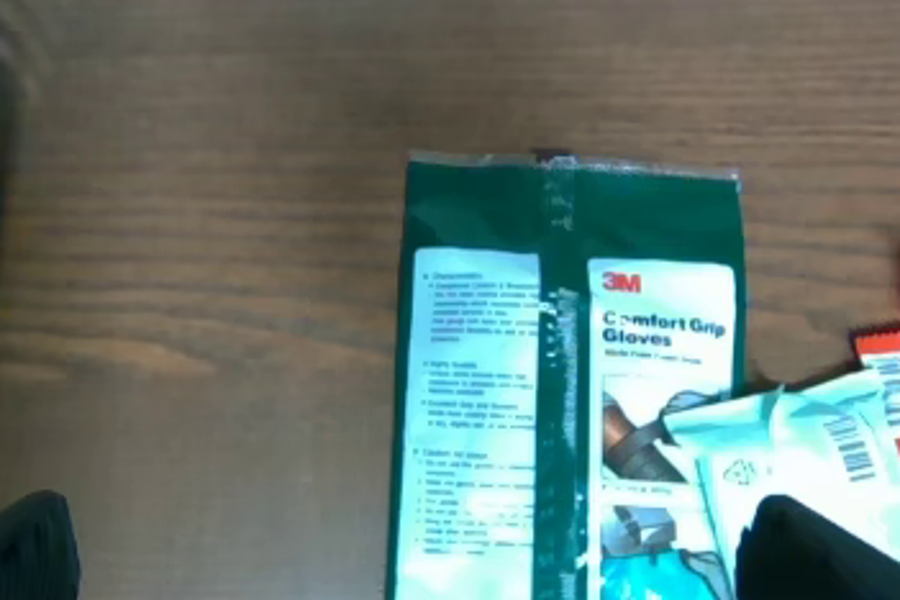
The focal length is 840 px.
Query: What advance is still needed to bring the fingertips level with the green packet near 575,283 in mm?
Result: 222
Query: Is the green packet near 575,283 sitting left or right of the fingertips?
Result: right
